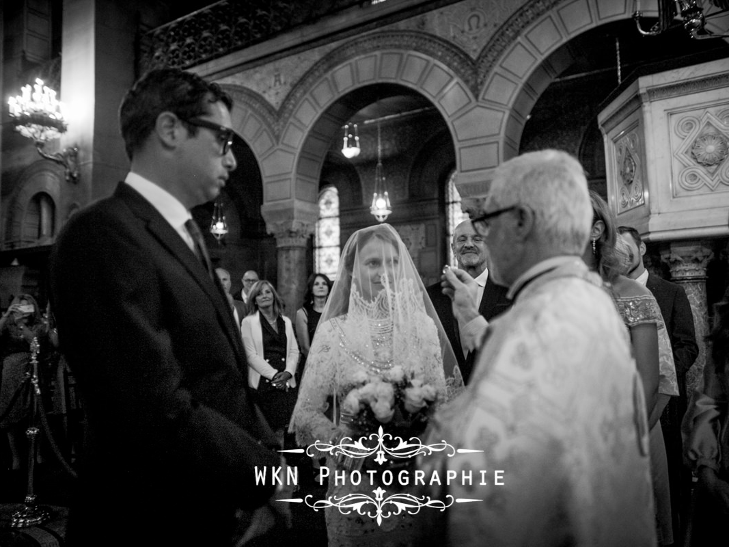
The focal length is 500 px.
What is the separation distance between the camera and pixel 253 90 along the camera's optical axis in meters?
7.91

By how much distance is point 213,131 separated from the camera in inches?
49.6

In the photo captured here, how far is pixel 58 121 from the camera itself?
8.31 meters

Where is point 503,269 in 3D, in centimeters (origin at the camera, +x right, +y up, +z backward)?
(33, 1, -117)

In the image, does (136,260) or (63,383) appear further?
(63,383)

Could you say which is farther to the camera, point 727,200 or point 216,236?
point 216,236

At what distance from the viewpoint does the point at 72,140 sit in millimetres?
8696

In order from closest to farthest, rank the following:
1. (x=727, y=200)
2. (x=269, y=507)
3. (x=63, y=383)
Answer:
(x=269, y=507)
(x=727, y=200)
(x=63, y=383)

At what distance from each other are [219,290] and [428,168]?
10347mm

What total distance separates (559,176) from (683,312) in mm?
2643

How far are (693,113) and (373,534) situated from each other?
11.4ft

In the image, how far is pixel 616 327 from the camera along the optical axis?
1.06 m

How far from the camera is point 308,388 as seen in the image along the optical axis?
2.28m

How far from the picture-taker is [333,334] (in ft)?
7.67

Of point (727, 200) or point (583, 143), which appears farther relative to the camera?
point (583, 143)

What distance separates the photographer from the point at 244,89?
8.00m

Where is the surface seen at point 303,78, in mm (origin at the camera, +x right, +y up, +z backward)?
(-893, 2862, -7440)

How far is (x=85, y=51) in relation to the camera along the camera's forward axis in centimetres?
871

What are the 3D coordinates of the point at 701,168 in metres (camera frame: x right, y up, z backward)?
(2.34, 0.73, -3.42)

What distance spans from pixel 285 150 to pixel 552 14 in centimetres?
396

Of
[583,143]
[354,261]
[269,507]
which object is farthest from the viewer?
[583,143]

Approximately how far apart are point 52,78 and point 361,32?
7293 millimetres

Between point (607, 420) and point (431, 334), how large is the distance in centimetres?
133
